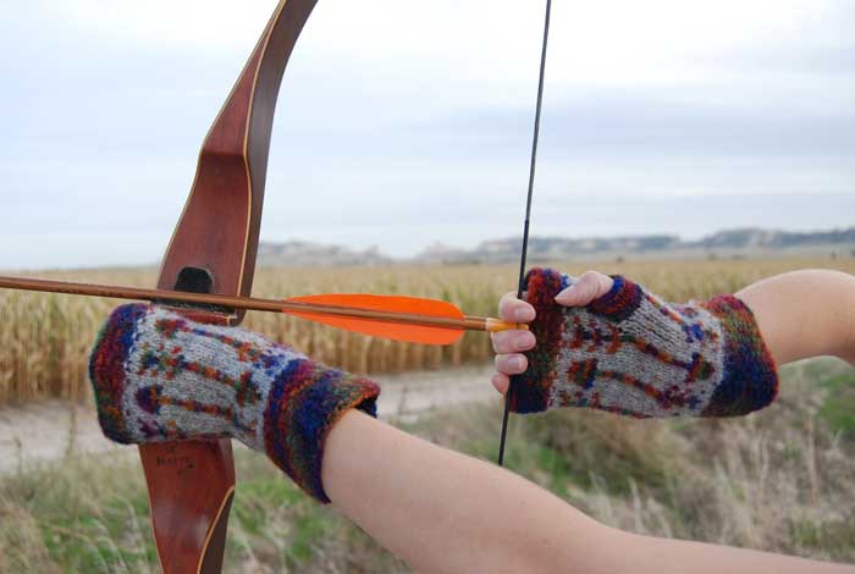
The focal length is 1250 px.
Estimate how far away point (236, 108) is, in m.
0.917
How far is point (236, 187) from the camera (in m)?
0.915
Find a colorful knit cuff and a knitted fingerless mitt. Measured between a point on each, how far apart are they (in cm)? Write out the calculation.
Colorful knit cuff: pixel (545, 337), depth: about 84.9 cm
Knitted fingerless mitt: pixel (219, 390), depth: about 78.1 cm
Gap in the image plane: about 21.3 cm
Depth gap = 84.9 - 78.1 = 6.8 cm
Total distance = sqrt(gap in the image plane^2 + depth gap^2) = sqrt(21.3^2 + 6.8^2) = 22.4 cm
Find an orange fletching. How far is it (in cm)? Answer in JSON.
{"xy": [385, 325], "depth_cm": 84.1}
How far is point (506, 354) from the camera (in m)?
0.845
